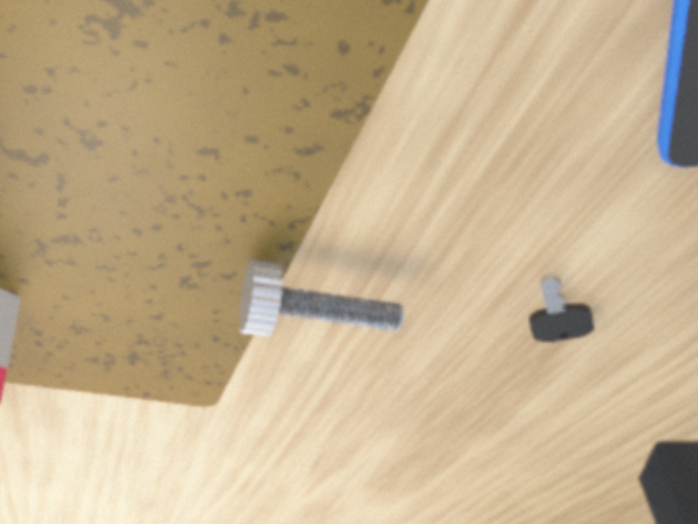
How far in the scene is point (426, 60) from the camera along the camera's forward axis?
256 millimetres

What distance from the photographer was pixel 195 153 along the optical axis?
285 millimetres

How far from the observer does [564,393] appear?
1.477 ft

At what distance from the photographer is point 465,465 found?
54.0cm

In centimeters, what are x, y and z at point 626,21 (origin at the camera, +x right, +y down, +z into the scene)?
(7.4, -6.4, 24.8)

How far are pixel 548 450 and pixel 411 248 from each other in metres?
0.24

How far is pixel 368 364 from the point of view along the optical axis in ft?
1.37

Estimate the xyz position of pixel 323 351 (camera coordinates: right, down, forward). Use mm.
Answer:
(-12, 43, 406)

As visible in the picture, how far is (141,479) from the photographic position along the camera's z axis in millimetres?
558

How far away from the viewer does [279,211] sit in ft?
1.02

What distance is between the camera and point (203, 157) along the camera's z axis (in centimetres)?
28.7
